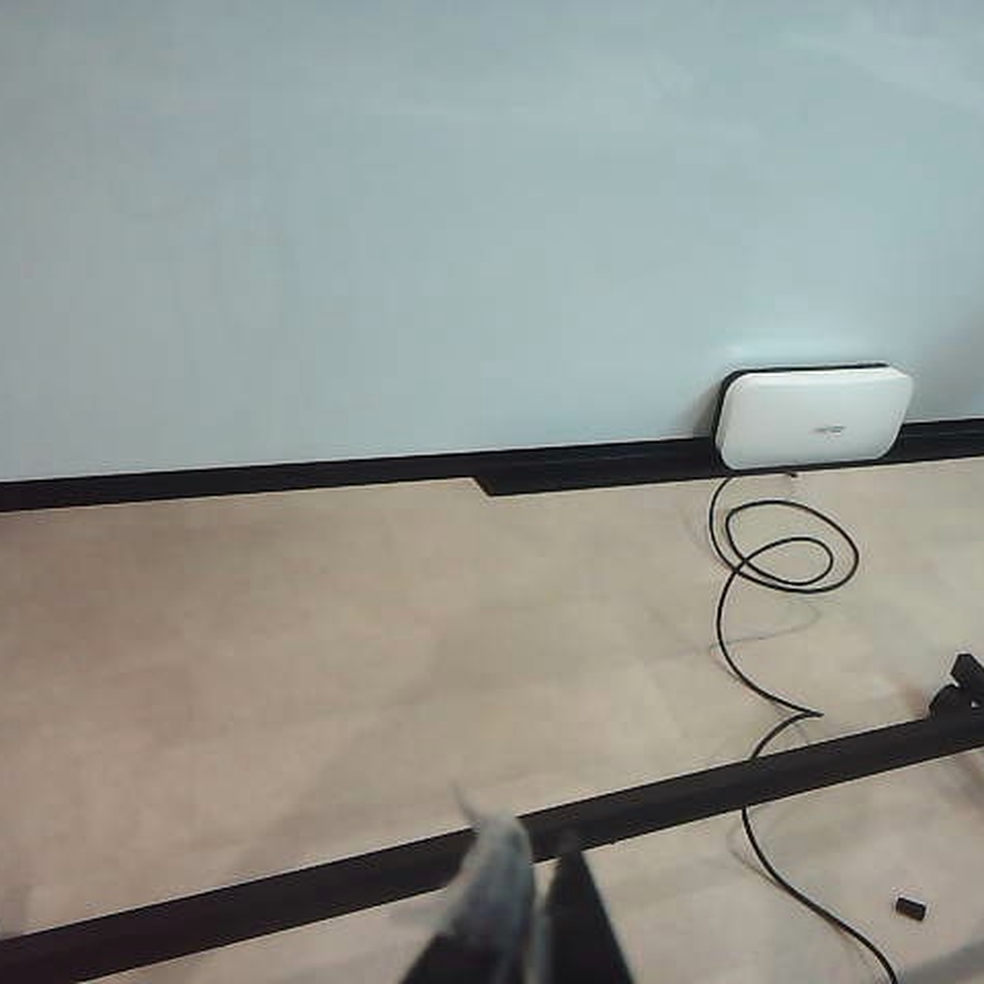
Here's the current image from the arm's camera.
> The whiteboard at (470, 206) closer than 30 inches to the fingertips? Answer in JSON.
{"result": true}
